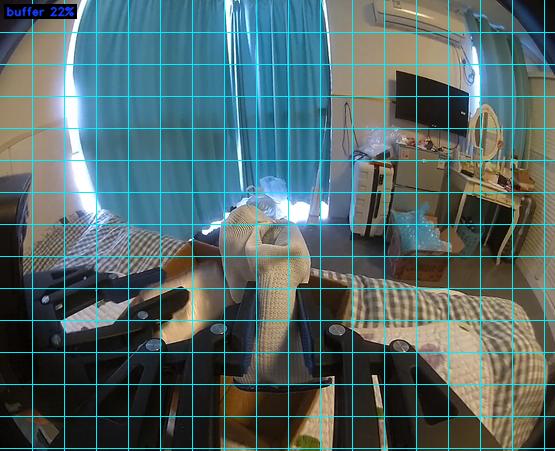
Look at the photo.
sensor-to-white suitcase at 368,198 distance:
1.5 m
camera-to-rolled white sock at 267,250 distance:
0.1 m
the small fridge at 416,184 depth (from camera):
1.3 m
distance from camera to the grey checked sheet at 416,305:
0.3 m
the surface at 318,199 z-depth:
1.9 m
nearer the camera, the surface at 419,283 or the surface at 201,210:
the surface at 419,283
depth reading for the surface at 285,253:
0.1 m
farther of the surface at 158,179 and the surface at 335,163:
the surface at 335,163
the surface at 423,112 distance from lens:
1.2 m
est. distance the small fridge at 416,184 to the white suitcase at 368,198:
0.4 m
